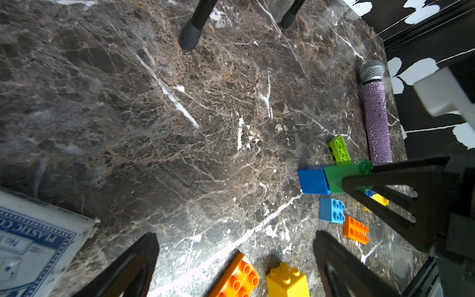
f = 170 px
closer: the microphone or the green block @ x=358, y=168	the green block
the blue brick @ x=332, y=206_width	36 mm
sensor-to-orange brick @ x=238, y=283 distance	161 mm
